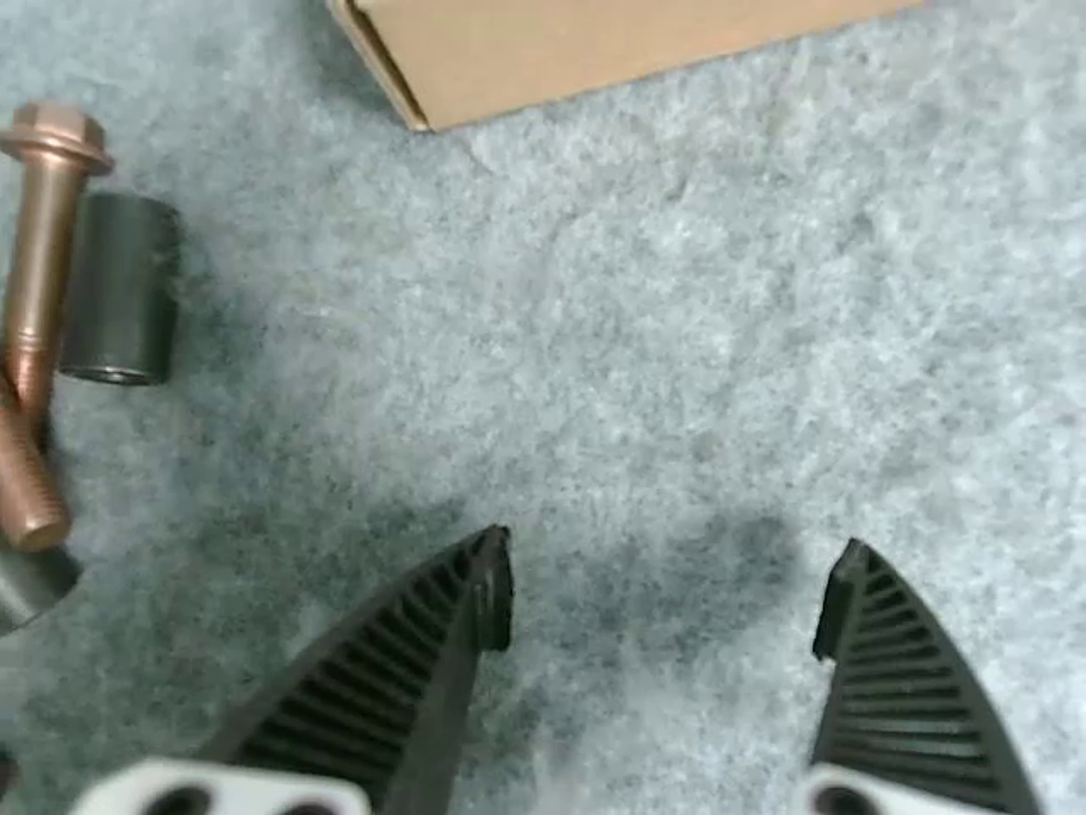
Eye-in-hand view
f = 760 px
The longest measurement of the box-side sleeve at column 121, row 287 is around 3.5 centimeters.
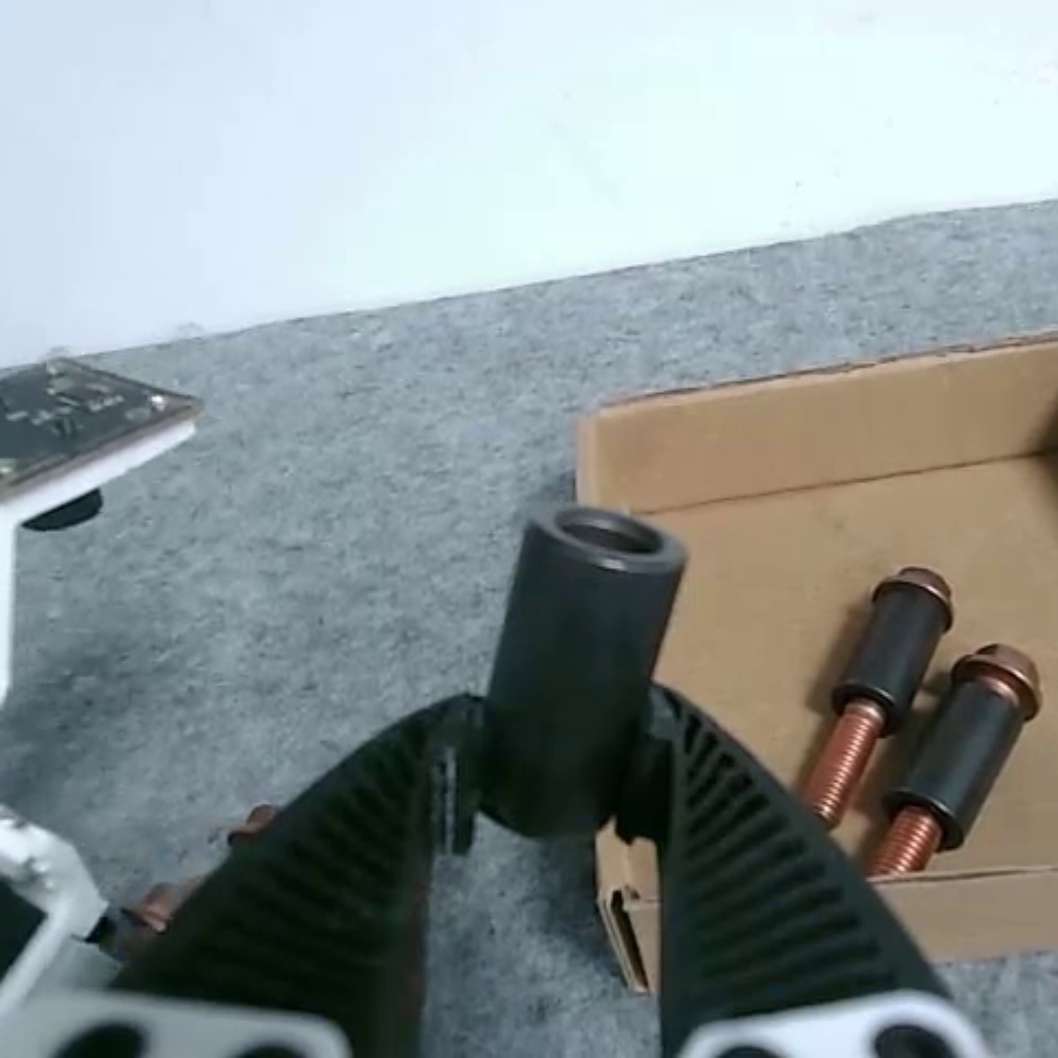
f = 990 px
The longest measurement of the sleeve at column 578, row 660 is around 4.1 centimeters.
